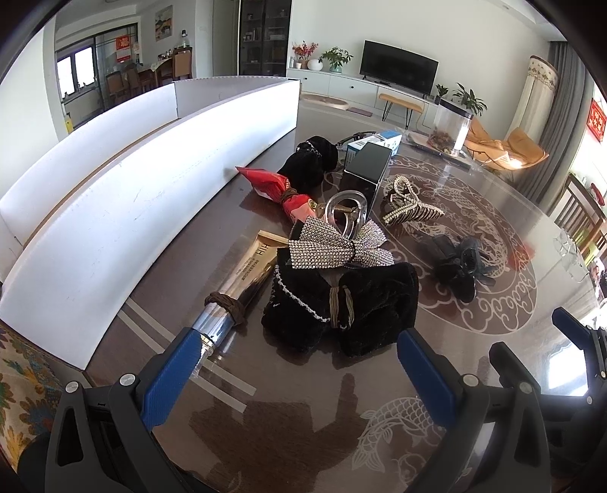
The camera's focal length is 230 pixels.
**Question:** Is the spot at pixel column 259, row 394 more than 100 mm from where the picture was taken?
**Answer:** Yes.

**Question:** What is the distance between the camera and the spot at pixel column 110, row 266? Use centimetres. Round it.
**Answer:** Roughly 13 cm from the viewpoint.

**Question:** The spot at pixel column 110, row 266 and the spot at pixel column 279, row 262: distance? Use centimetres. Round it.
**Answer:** Approximately 13 cm.

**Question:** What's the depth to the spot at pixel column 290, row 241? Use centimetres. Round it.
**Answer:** Its depth is about 15 cm.

